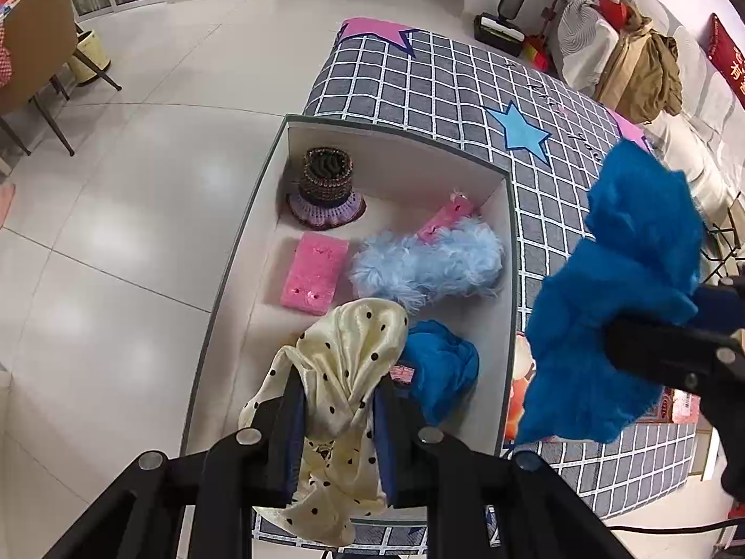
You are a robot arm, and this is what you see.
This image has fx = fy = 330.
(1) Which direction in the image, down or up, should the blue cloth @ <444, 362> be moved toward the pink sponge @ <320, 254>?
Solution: up
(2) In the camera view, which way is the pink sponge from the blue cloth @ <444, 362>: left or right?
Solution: left
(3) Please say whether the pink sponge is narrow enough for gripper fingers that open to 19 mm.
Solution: No
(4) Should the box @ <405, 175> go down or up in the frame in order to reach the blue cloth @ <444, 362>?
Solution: down
